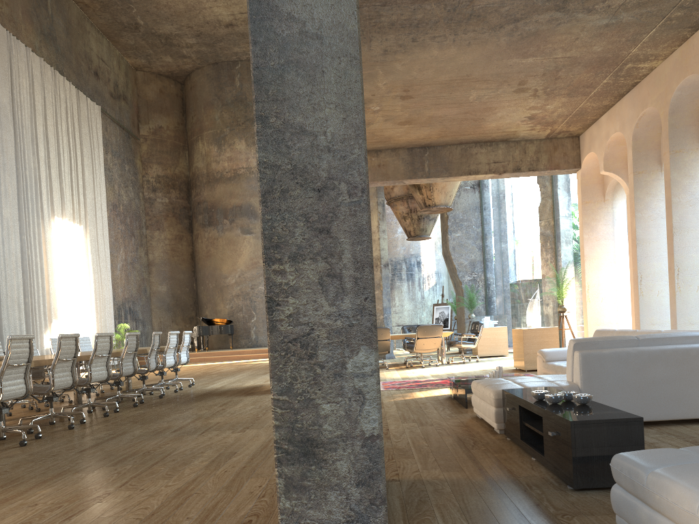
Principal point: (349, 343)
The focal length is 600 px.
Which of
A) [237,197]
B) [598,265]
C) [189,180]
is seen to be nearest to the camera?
[598,265]

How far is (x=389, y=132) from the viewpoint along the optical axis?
9.16m

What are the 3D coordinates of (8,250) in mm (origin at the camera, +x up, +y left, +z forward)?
(2210, 8095, 14243)

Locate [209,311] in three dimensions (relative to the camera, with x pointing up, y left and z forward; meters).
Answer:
(1.28, 5.65, 24.29)

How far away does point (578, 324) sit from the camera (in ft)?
86.8

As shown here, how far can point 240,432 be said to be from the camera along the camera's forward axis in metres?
5.54

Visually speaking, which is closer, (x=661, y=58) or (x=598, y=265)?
(x=661, y=58)

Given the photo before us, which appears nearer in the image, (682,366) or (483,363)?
(682,366)

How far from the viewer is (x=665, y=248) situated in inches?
318

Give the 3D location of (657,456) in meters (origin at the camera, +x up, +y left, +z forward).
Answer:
(-0.43, -1.16, 2.27)

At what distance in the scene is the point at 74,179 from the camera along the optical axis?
1774 centimetres

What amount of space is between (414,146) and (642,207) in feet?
12.1

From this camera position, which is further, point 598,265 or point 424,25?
point 598,265

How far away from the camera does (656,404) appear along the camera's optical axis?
185 inches

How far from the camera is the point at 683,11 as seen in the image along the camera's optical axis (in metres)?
5.95

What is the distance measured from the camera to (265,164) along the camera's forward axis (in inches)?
95.0

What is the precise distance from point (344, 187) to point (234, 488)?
6.55 ft

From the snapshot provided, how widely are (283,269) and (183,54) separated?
77.3 ft

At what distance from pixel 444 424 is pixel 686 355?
2014 mm

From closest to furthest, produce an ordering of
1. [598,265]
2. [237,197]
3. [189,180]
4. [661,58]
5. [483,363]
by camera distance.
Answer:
[661,58]
[598,265]
[483,363]
[237,197]
[189,180]

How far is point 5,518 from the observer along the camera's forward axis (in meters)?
3.20

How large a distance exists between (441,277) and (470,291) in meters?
8.17

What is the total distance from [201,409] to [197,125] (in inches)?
773
